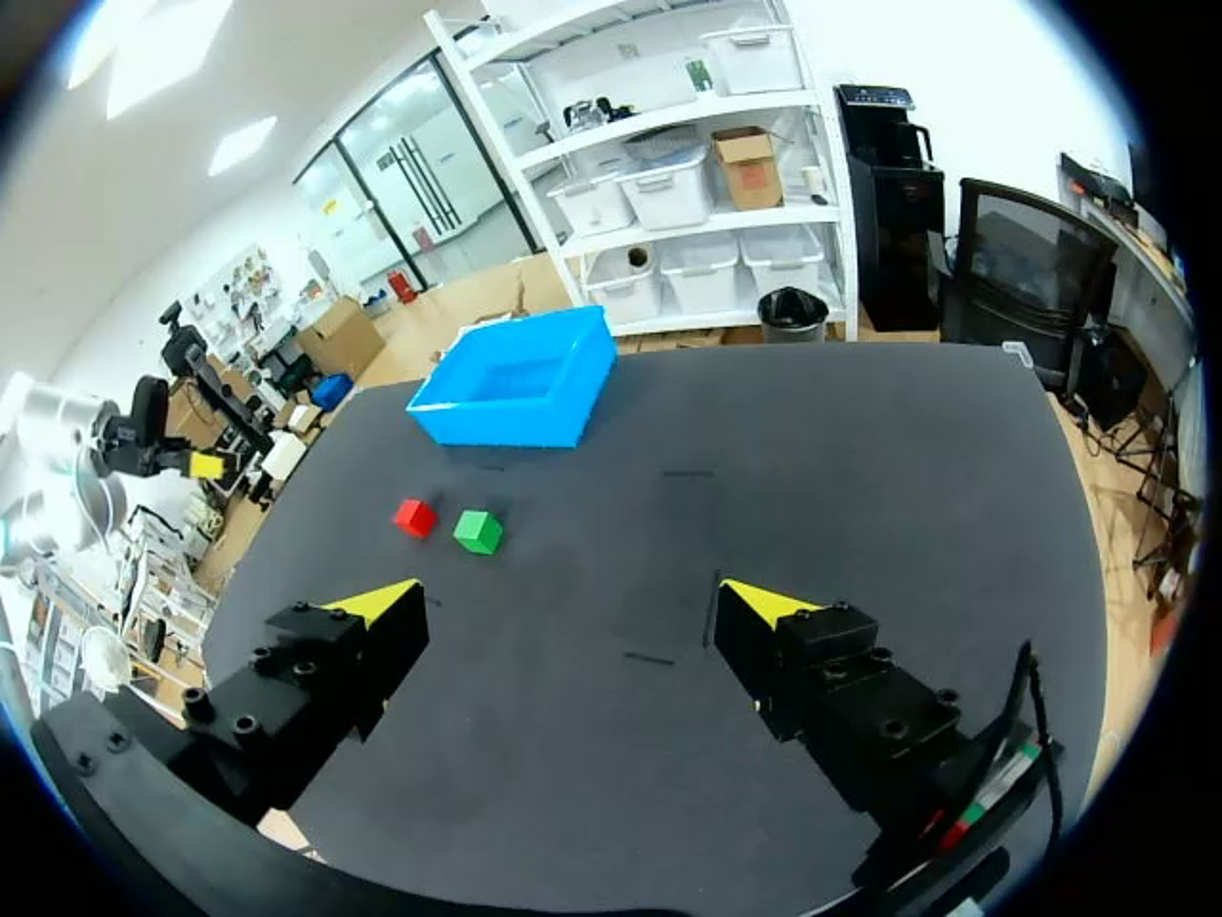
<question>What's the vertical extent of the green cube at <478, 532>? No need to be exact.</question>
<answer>~3 centimetres</answer>
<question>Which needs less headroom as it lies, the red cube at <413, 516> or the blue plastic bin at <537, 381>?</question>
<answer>the red cube</answer>
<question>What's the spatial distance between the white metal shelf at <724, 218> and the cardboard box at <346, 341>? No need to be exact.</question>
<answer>~308 centimetres</answer>
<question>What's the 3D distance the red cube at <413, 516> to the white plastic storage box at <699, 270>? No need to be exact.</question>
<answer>~134 centimetres</answer>
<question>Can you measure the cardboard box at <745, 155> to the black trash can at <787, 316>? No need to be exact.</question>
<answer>~59 centimetres</answer>
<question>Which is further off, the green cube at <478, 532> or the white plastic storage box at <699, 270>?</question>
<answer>the white plastic storage box</answer>
